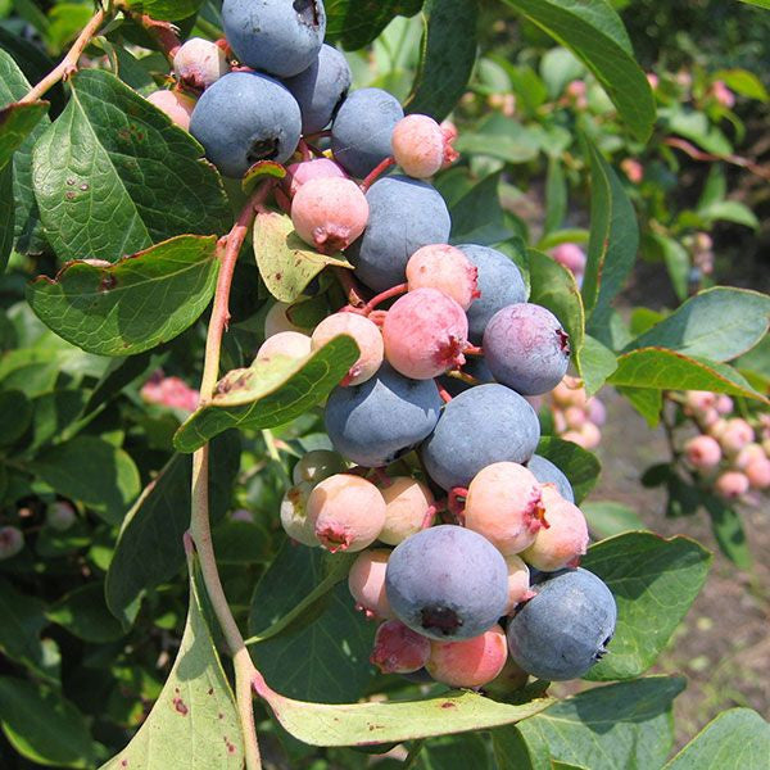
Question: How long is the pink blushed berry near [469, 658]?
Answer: 1.1 centimeters

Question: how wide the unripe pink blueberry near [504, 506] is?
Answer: 1.2 centimeters

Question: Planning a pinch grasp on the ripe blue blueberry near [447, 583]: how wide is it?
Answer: 1.6 centimeters

